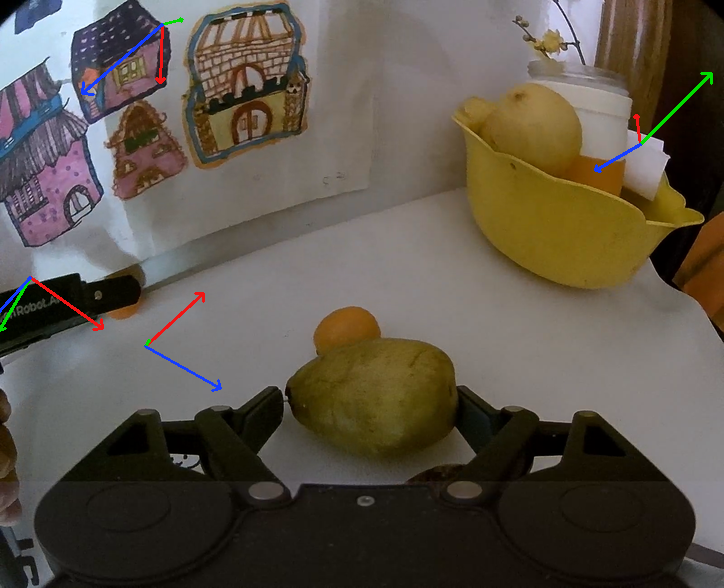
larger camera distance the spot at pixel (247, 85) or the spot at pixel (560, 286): The spot at pixel (560, 286)
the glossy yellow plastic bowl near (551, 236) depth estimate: 0.190 m
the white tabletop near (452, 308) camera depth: 0.217 m
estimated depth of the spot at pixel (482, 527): 0.044 m
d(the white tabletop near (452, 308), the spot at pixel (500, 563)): 0.189 m
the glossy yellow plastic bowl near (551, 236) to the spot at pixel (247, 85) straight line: 0.213 m
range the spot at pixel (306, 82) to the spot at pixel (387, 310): 0.161 m
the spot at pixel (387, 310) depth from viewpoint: 0.215 m
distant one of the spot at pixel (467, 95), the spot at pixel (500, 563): The spot at pixel (467, 95)
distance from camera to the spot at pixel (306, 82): 0.184 m
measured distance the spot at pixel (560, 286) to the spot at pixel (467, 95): 0.188 m
